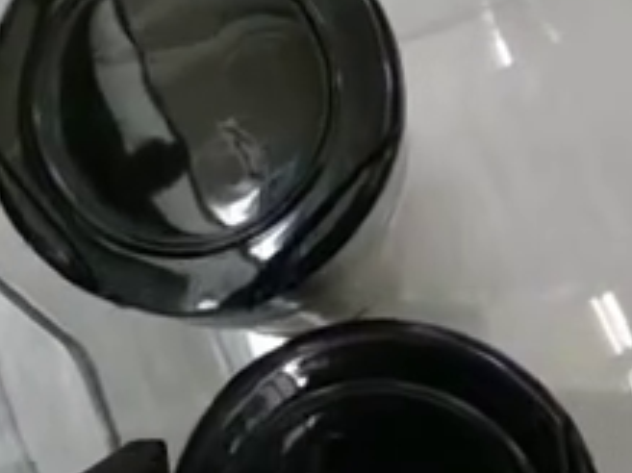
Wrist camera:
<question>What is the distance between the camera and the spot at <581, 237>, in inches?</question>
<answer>about 8 inches</answer>
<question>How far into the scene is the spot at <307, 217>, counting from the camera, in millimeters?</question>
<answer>about 94 millimeters</answer>
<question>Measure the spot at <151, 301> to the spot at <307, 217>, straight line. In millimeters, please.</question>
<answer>about 18 millimeters</answer>
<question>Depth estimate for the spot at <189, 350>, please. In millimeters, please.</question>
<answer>about 206 millimeters</answer>
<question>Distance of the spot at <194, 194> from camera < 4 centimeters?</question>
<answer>no</answer>
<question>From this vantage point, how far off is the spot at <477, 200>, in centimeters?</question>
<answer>about 20 centimeters</answer>
